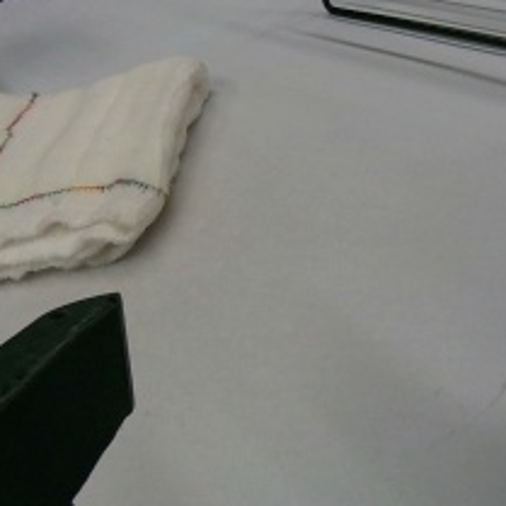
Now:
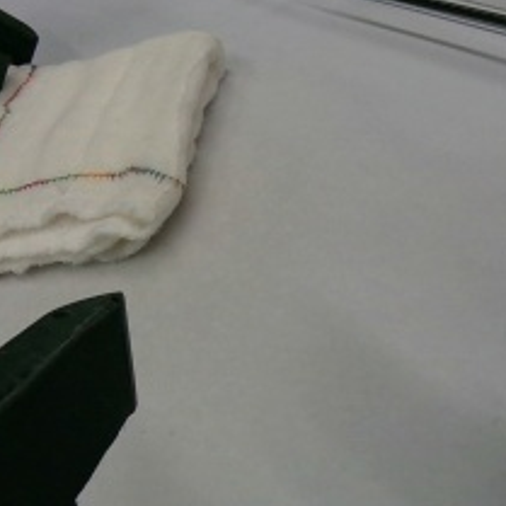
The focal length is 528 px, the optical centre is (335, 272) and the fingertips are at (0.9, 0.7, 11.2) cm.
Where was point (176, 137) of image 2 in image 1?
[159, 151]
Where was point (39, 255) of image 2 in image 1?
[34, 261]
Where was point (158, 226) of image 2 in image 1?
[141, 231]
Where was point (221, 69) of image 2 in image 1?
[205, 90]
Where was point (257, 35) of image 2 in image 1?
[240, 58]
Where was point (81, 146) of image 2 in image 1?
[74, 163]
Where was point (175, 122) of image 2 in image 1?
[159, 137]
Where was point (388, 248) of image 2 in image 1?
[355, 245]
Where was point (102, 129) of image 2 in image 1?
[94, 147]
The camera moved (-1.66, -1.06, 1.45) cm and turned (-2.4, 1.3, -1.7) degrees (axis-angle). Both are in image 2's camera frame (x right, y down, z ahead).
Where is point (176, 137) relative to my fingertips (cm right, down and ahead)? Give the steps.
Same point in image 1: (159, 151)
Lens distortion: small
Corrected for the turn = (159, 151) rotated by (2.4, -1.3, 1.7) degrees = (148, 121)
Parallax in x = 148 − 176 = -28 px
Pixels from centre = 148 − 335 = -187 px
Depth = (focal length × move right − pixels from centre × move ahead) ÷ parallax = (528 × (-1.66) − (-187) × 1.45) ÷ (-28) = (-876.48 − (-271.15)) ÷ (-28) = -605.33 ÷ (-28) = 21.6 cm
Right of the camera = (x − centre x) × depth ÷ focal length = (176 − 335) × 21.6 ÷ 528 = -6.5 cm
Down from the camera = (y − centre y) × depth ÷ focal length = (137 − 272) × 21.6 ÷ 528 = -5.5 cm
Offset = (right, down, depth) − fingertips = (-6.5, -5.5, 21.6) − (0.9, 0.7, 11.2) = (-7.4, -6.2, 10.4) cm
If I closed now, would that point be between the fingertips? no
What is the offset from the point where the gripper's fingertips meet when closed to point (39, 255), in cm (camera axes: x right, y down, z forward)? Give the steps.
Same point in image 1: (34, 261)
Lens distortion: small
Corrected for the turn = (34, 261) rotated by (2.4, -1.3, 1.7) degrees = (18, 229)
Parallax in y = 229 − 255 = -26 px
Pixels from centre = 229 − 272 = -43 px
Depth = (focal length × move down − pixels from centre × move ahead) ÷ parallax = (528 × (-1.06) − (-43) × 1.45) ÷ (-26) = (-559.68 − (-62.35)) ÷ (-26) = -497.33 ÷ (-26) = 19.1 cm
Right of the camera = (x − centre x) × depth ÷ focal length = (39 − 335) × 19.1 ÷ 528 = -10.7 cm
Down from the camera = (y − centre y) × depth ÷ focal length = (255 − 272) × 19.1 ÷ 528 = -0.6 cm
Offset = (right, down, depth) − fingertips = (-10.7, -0.6, 19.1) − (0.9, 0.7, 11.2) = (-11.6, -1.3, 7.9) cm
If I closed now, would that point be between the fingertips? no
